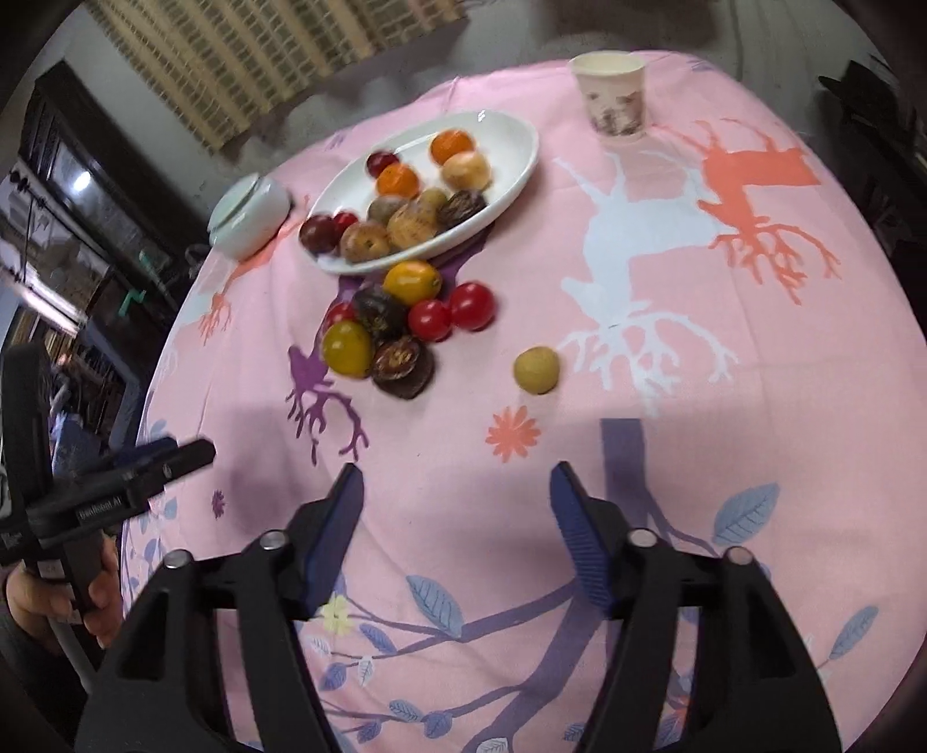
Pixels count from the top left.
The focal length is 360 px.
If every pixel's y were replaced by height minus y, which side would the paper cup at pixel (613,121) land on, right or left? right
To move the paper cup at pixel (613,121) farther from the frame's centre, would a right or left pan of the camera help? left
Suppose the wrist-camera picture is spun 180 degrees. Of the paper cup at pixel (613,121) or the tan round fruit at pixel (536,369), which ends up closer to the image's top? the tan round fruit
